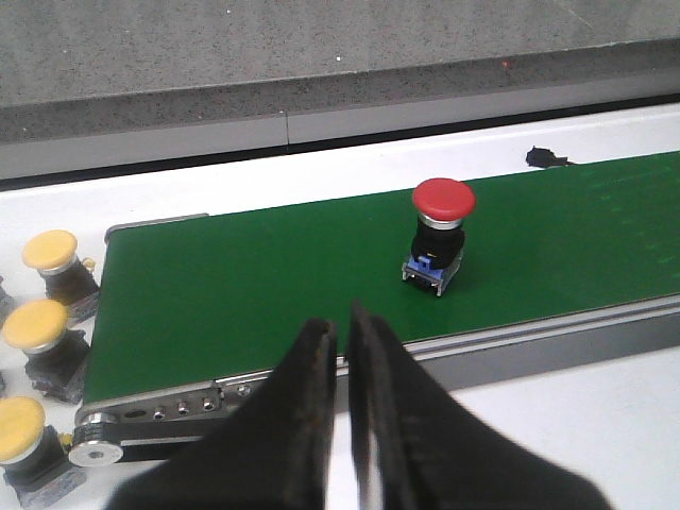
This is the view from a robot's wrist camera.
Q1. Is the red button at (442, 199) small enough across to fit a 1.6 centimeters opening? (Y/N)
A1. N

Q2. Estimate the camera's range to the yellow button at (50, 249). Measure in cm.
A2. about 39.0 centimeters

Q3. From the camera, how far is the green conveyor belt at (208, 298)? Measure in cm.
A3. about 36.1 centimeters

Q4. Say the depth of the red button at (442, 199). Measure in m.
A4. about 0.313 meters

